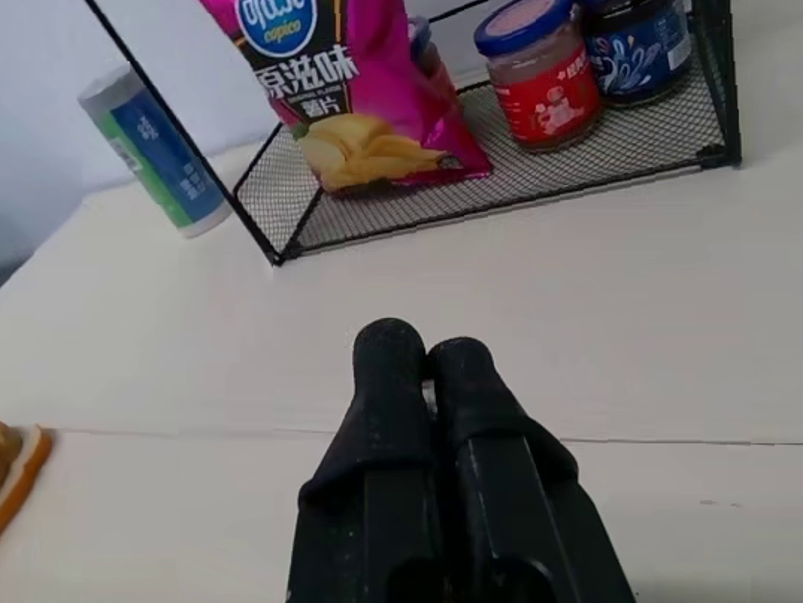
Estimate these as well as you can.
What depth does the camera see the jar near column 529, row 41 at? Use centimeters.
33.3 cm
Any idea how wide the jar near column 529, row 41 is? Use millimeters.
55 mm
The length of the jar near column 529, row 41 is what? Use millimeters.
94 mm
